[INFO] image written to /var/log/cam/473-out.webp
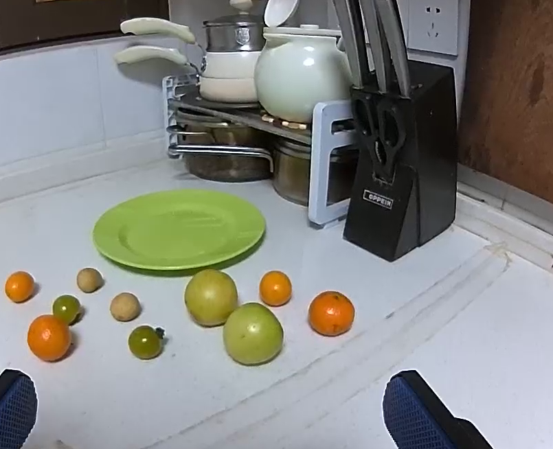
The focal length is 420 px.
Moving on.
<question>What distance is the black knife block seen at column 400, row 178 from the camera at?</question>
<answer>Depth: 18.6 inches.</answer>
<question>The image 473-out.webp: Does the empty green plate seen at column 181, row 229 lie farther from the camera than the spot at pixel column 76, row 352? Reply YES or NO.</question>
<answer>YES</answer>
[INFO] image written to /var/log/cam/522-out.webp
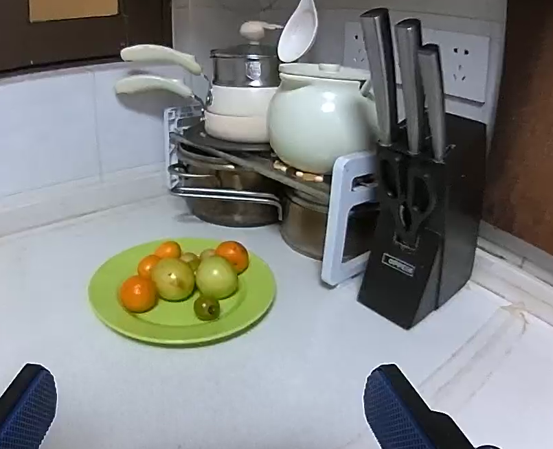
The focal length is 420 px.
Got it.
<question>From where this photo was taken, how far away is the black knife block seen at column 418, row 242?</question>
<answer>Looks like 17.3 inches.</answer>
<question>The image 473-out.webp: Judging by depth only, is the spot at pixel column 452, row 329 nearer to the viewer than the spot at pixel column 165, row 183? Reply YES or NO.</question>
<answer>YES</answer>
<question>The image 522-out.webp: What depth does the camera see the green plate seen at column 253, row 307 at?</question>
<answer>Somewhere near 18.0 inches.</answer>
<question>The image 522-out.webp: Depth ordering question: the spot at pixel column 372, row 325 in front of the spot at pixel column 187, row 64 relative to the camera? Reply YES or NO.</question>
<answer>YES</answer>
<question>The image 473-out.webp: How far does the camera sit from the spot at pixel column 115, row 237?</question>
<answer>I'd estimate 19.8 inches.</answer>
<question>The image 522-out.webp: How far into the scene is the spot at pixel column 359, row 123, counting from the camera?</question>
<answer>Close to 18.7 inches.</answer>
